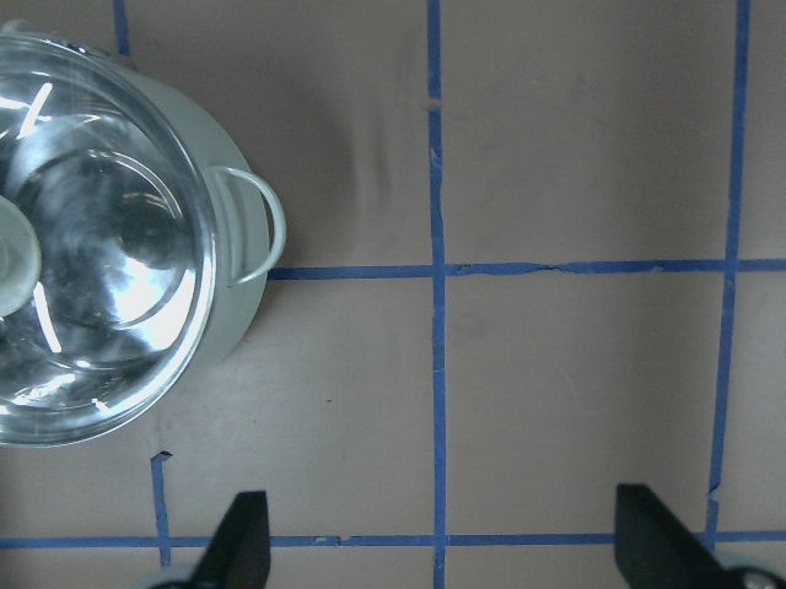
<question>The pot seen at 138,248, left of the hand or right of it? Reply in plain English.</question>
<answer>Left, no doubt.</answer>
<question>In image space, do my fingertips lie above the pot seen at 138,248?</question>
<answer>No.</answer>
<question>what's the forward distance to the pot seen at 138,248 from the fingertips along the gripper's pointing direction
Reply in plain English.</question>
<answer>Roughly 0.27m ahead of the tips.</answer>
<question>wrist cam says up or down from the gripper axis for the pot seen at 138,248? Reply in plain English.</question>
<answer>Up.</answer>
